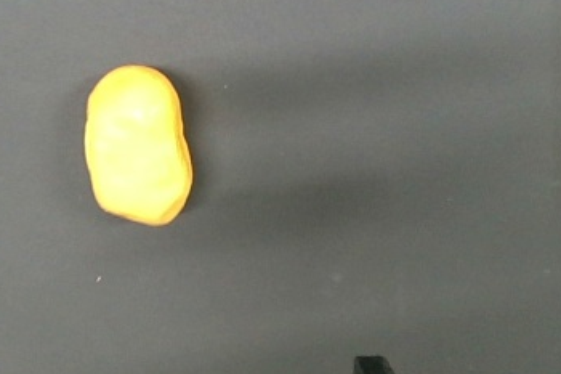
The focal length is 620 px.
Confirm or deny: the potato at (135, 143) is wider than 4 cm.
yes
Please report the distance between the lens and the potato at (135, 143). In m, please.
around 0.337 m
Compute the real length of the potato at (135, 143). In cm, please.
around 9.1 cm
